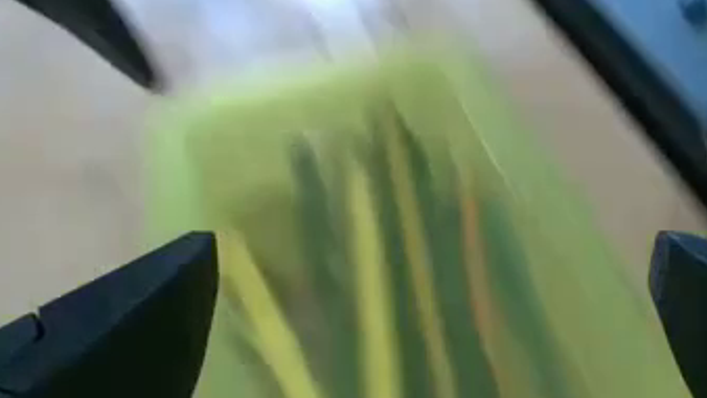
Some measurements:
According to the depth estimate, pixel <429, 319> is 24.2 cm from the camera.
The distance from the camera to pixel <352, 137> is 29.9 cm.
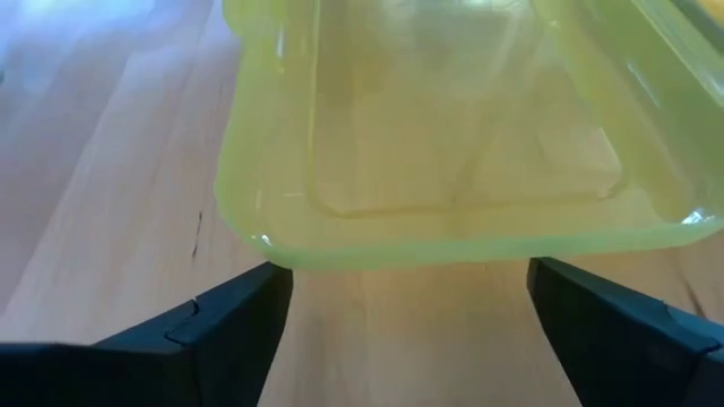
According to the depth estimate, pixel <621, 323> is 7.0 cm from the camera.
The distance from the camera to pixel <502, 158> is 14.9 cm.
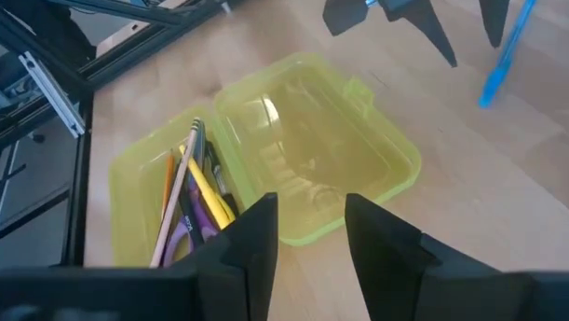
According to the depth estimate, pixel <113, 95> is 54.6 cm from the camera.
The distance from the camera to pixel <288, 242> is 25.7 cm.
